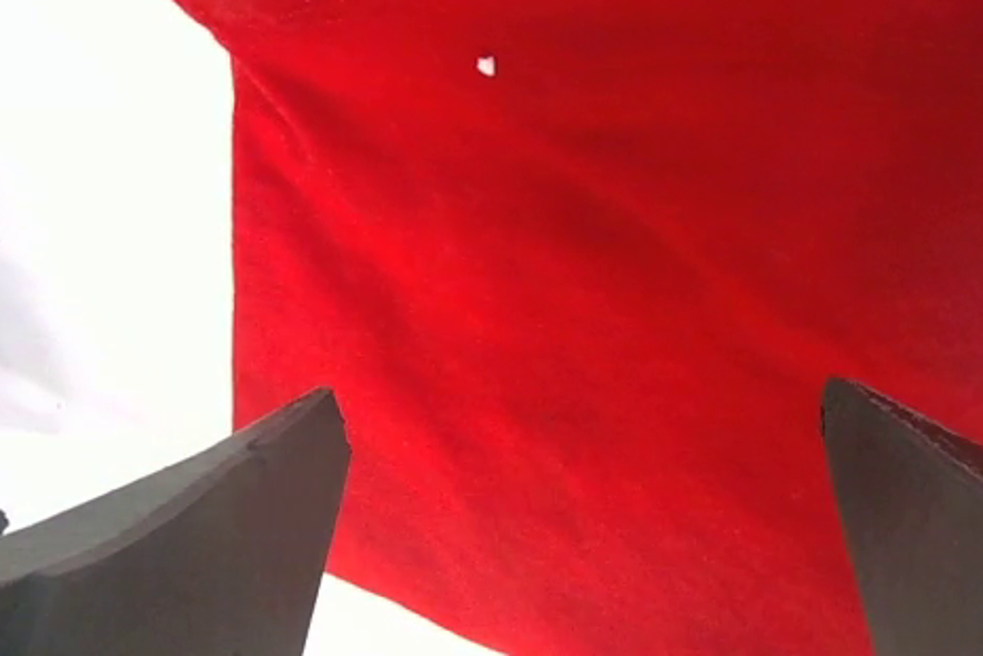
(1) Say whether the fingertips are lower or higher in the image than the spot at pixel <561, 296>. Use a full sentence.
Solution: The fingertips are lower in the image.
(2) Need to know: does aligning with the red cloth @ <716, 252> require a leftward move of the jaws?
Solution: No.
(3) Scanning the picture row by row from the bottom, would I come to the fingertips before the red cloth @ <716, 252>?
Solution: Yes.
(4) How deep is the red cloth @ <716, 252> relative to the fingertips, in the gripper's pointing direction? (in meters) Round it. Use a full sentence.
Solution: Depth-wise, along the approach, the red cloth @ <716, 252> lies in front of the fingers by 0.05 meters.
